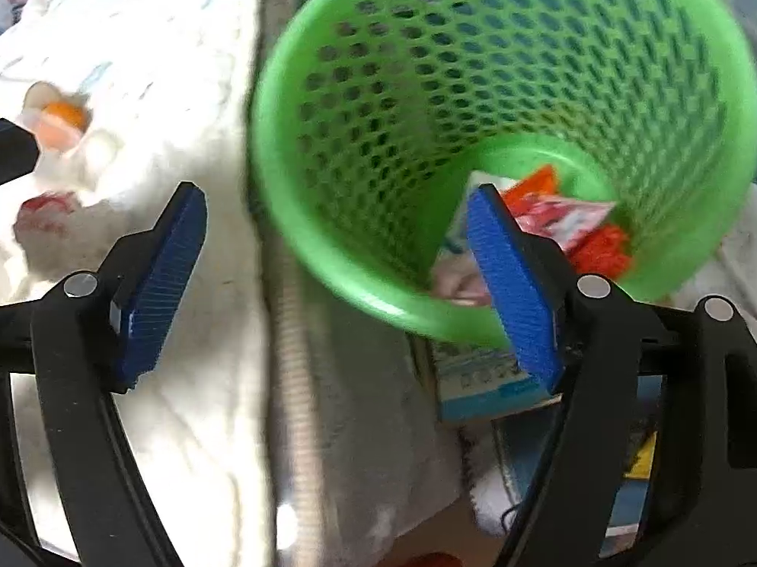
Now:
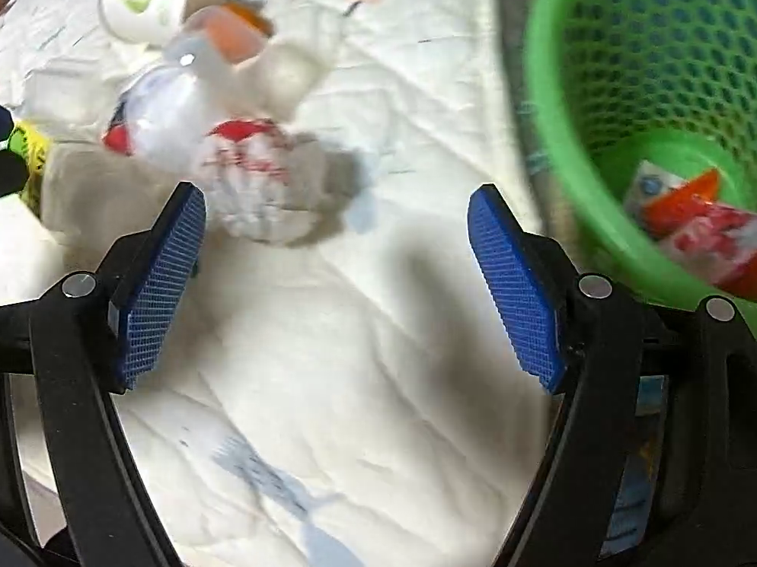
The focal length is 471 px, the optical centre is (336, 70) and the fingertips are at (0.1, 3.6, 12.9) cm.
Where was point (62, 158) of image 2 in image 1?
out of view
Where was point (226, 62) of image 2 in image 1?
[52, 152]
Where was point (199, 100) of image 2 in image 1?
[28, 184]
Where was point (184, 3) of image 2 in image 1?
[21, 107]
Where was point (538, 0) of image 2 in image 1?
[276, 54]
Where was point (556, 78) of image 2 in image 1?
[286, 127]
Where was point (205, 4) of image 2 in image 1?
[37, 106]
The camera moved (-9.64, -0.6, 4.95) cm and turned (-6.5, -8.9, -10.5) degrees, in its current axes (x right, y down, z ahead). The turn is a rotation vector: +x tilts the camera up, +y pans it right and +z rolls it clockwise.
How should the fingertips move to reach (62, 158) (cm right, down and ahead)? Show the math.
Same point in image 1: out of view, so can't triangulate
Depth ~ 21.4 cm
Right of the camera ~ -14.4 cm
Down from the camera ~ 4.6 cm
Offset = (right, down, depth) - fingertips = (-14.4, 4.6, 21.4) - (0.1, 3.6, 12.9) = (-14.5, 1.0, 8.5) cm
Between the fingers? no
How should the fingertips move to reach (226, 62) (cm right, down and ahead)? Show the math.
Same point in image 1: (52, 152)
Lens distortion: too large to triangulate
Depth ~ 26.3 cm
Right of the camera = (x - centre x) * depth / focal length = (226 - 336) * 26.3 / 471 = -6.1 cm
Down from the camera = (y - centre y) * depth / focal length = (62 - 70) * 26.3 / 471 = -0.4 cm
Offset = (right, down, depth) - fingertips = (-6.1, -0.4, 26.3) - (0.1, 3.6, 12.9) = (-6.2, -4.0, 13.4) cm
Between the fingers? no
